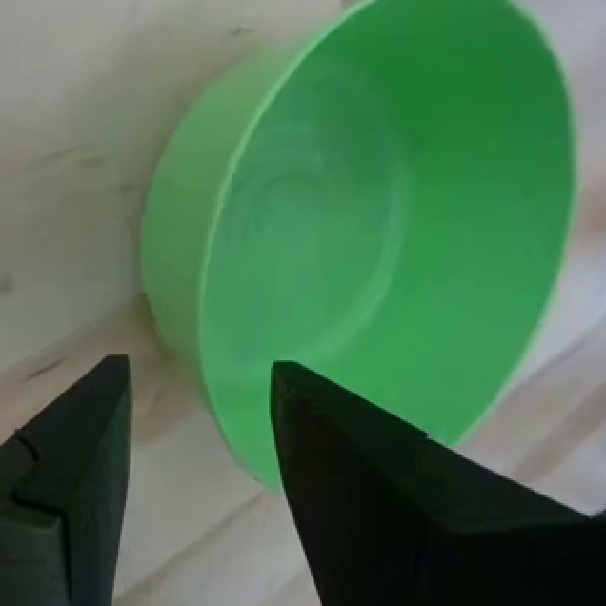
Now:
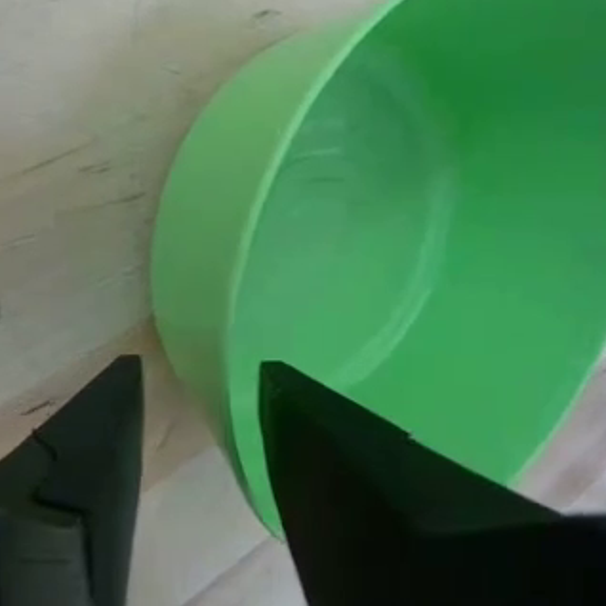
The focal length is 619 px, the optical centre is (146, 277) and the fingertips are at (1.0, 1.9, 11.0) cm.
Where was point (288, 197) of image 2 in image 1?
[260, 192]
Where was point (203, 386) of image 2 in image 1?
[188, 357]
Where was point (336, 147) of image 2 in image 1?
[301, 149]
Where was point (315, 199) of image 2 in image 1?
[287, 193]
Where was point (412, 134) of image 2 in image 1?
[368, 138]
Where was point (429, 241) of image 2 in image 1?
[389, 233]
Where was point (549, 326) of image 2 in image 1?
[491, 305]
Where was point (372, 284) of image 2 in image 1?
[339, 269]
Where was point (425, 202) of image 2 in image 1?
[386, 198]
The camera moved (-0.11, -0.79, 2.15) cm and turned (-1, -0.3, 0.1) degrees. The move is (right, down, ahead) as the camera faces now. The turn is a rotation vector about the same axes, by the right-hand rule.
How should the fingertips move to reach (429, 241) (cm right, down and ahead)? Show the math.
In image 1: (389, 233)
Lens distortion: small
Corrected for the turn = (389, 233) rotated by (1, 0.3, -0.1) degrees = (393, 222)
Parallax in x = 393 - 429 = -36 px
Pixels from centre = 393 - 146 = 247 px
Depth = (focal length * move right - pixels from centre * move ahead) / parallax = (619 * (-0.11) - 247 * 2.15) / (-36) = (-68.09 - 531.05) / (-36) = -599.14 / (-36) = 16.6 cm
Right of the camera = (x - centre x) * depth / focal length = (429 - 146) * 16.6 / 619 = 7.6 cm
Down from the camera = (y - centre y) * depth / focal length = (241 - 277) * 16.6 / 619 = -1.0 cm
Offset = (right, down, depth) - fingertips = (7.6, -1.0, 16.6) - (1.0, 1.9, 11.0) = (6.6, -2.9, 5.6) cm
Between the fingers? no
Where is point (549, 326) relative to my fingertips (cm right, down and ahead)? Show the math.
In image 1: (491, 305)
Lens distortion: small
Corrected for the turn = (491, 305) rotated by (1, 0.3, -0.1) degrees = (495, 294)
Parallax in x = 495 - 549 = -54 px
Pixels from centre = 495 - 146 = 349 px
Depth = (focal length * move right - pixels from centre * move ahead) / parallax = (619 * (-0.11) - 349 * 2.15) / (-54) = (-68.09 - 750.35) / (-54) = -818.44 / (-54) = 15.2 cm
Right of the camera ~ 10.1 cm
Down from the camera ~ 1.2 cm
Offset = (right, down, depth) - fingertips = (10.1, 1.2, 15.2) - (1.0, 1.9, 11.0) = (9.1, -0.7, 4.2) cm
Between the fingers? no
